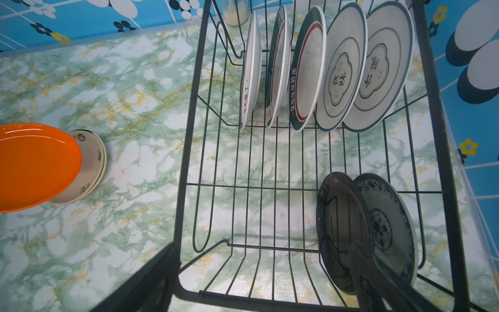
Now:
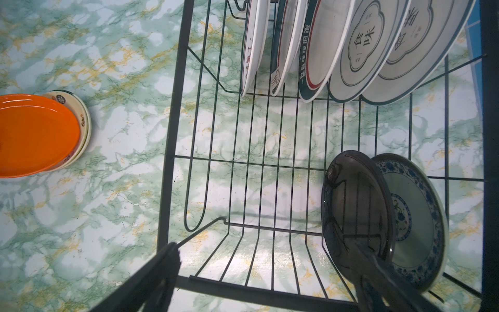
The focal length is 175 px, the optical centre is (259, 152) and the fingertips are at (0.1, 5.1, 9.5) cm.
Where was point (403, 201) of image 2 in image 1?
[384, 214]
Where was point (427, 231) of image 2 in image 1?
[404, 239]
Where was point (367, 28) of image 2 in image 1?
[341, 72]
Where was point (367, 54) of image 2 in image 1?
[343, 92]
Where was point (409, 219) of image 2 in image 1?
[390, 230]
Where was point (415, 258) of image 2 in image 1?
[398, 265]
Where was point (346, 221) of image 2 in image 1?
[340, 237]
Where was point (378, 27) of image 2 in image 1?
[348, 72]
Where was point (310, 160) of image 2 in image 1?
[304, 181]
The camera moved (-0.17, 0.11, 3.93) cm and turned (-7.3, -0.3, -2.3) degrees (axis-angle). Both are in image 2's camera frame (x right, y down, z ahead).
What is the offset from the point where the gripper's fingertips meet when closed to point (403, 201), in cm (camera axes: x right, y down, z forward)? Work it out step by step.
Same point in image 1: (384, 214)
Lens distortion: small
Corrected for the turn = (384, 214) rotated by (7.3, 0.3, 2.3) degrees = (379, 195)
Parallax in x = 379 - 403 = -24 px
Pixels from centre = 379 - 259 = 120 px
Depth = (focal length * move right - pixels from centre * move ahead) / parallax = (175 * (-0.17) - 120 * 3.93) / (-24) = (-29.75 - 471.6) / (-24) = -501.35 / (-24) = 20.9 cm
Right of the camera ≈ 17.2 cm
Down from the camera ≈ 5.4 cm
From the fingertips = (right, down, depth) - fingertips = (17.2, 5.4, 20.9) - (0.1, 5.1, 9.5) = (17.1, 0.3, 11.4) cm
Between the fingers? no
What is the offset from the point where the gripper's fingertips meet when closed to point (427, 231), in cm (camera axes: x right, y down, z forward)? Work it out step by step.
Same point in image 1: (404, 239)
Lens distortion: small
Corrected for the turn = (404, 239) rotated by (7.3, 0.3, 2.3) degrees = (395, 218)
Parallax in x = 395 - 427 = -32 px
Pixels from centre = 395 - 259 = 136 px
Depth = (focal length * move right - pixels from centre * move ahead) / parallax = (175 * (-0.17) - 136 * 3.93) / (-32) = (-29.75 - 534.48) / (-32) = -564.23 / (-32) = 17.6 cm
Right of the camera ≈ 16.9 cm
Down from the camera ≈ 7.4 cm
From the fingertips = (right, down, depth) - fingertips = (16.9, 7.4, 17.6) - (0.1, 5.1, 9.5) = (16.8, 2.3, 8.1) cm
Between the fingers? no
